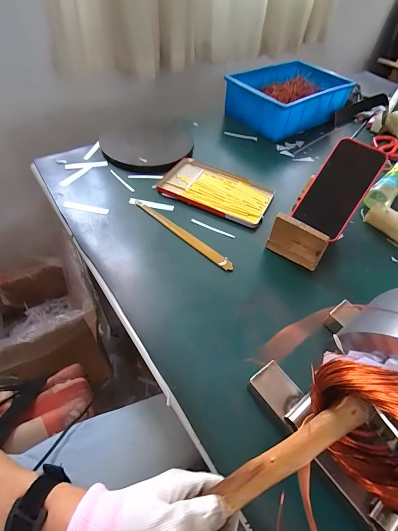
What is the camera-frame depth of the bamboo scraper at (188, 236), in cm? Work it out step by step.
Edges: (135, 203), (233, 270)
Real span parallel to the image plane ≈ 19.3 cm
Apparent span = sqrt((233 - 135)^2 + (270 - 203)^2) = 119 px
Focal length ≈ 280 px
Distance = focal length * real span / apparent span = 280 * 19.3 / 119 = 45.4 cm
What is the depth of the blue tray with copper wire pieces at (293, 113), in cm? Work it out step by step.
Edges: (225, 114), (355, 84)
Real span parallel to the image plane ≈ 34.7 cm
Apparent span = sqrt((355 - 225)^2 + (114 - 84)^2) = 133 px
Distance = focal length * real span / apparent span = 280 * 34.7 / 133 = 73.1 cm
